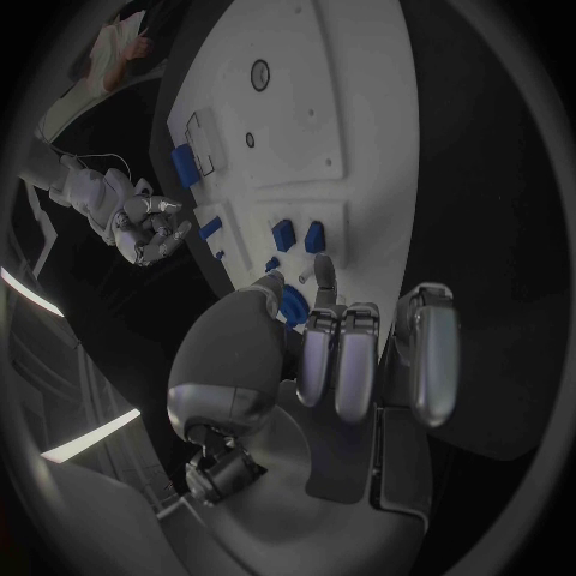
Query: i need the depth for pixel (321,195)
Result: 5.3 in.
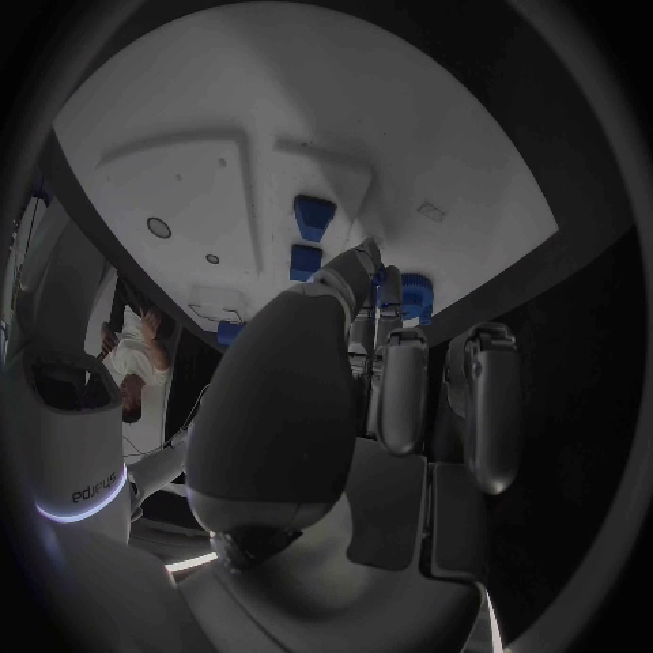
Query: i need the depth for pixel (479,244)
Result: 4.7 in.
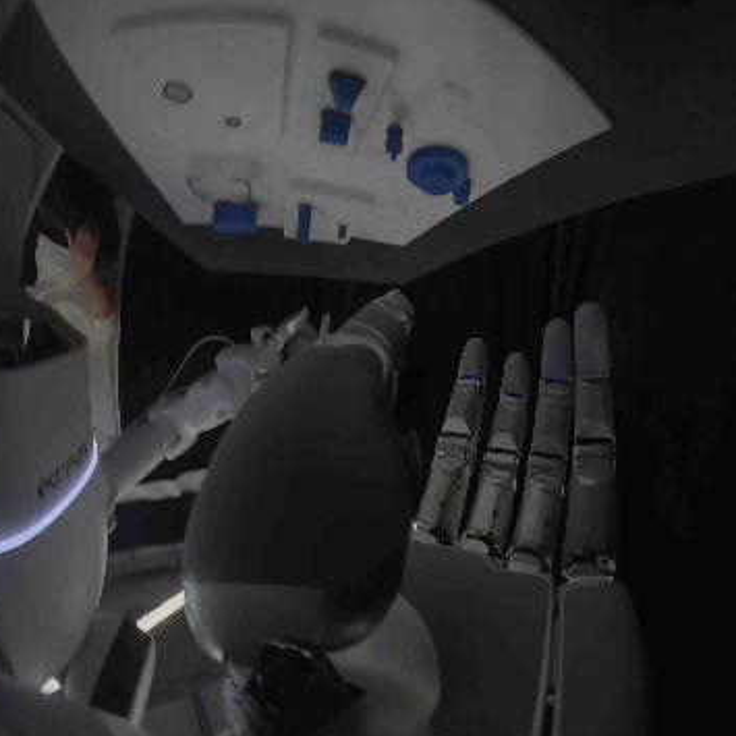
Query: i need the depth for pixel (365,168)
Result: 10.9 in.
